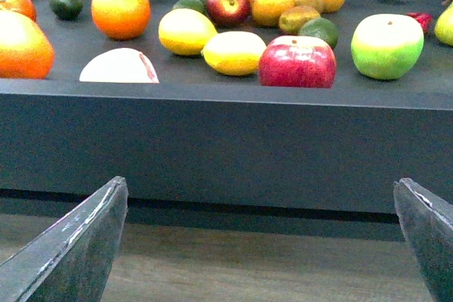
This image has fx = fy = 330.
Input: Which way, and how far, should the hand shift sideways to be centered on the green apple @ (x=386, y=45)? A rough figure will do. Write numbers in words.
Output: right: sixteen centimetres
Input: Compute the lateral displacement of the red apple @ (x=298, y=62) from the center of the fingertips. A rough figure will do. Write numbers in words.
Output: right: five centimetres
